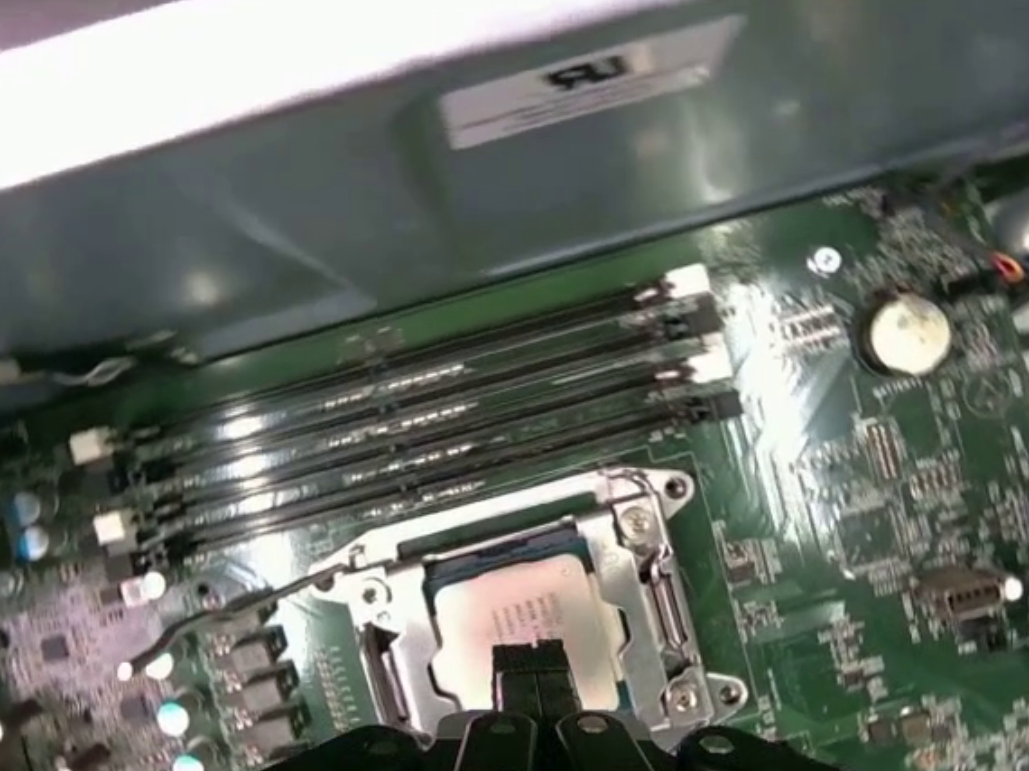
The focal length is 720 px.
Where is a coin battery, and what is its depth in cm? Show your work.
Position in the image: (905, 329)
Opposite edges: (862, 334), (952, 334)
Apparent size = 952 - 862 = 90 px
Physical size ≈ 2.3 cm
Depth = focal length × physical size / apparent size = 720 × 2.3 / 90 = 18.4 cm
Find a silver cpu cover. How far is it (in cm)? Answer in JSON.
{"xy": [639, 562], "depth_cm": 18.2}
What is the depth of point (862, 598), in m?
0.18
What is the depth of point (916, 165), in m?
0.18
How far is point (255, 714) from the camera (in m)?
0.18
